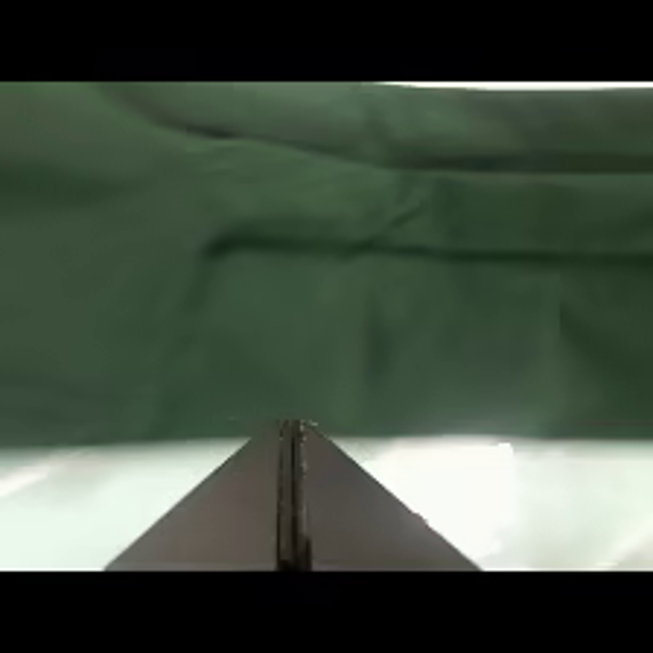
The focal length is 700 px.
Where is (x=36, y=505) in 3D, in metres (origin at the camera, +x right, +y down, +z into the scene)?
(-0.109, 0.068, 0.284)

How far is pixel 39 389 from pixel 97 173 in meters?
0.09

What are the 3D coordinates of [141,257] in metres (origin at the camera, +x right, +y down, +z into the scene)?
(-0.070, -0.035, 0.303)

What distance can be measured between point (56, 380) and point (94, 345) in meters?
0.02

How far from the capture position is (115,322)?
0.30 m

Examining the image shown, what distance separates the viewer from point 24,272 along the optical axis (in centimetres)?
27.9

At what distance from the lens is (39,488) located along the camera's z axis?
0.28 meters

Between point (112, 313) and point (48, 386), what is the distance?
40 millimetres

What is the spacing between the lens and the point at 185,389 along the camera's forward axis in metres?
0.31

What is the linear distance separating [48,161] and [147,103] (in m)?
0.05

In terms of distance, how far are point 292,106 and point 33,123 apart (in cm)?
11.8

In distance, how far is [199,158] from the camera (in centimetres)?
31.6

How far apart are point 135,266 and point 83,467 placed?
3.46 inches

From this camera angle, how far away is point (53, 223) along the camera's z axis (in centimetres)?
28.5

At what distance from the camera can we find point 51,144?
28.2 cm

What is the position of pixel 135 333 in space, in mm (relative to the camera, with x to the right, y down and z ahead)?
(-73, -2, 302)

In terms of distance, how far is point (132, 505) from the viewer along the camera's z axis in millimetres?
303

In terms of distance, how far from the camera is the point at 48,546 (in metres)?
0.29
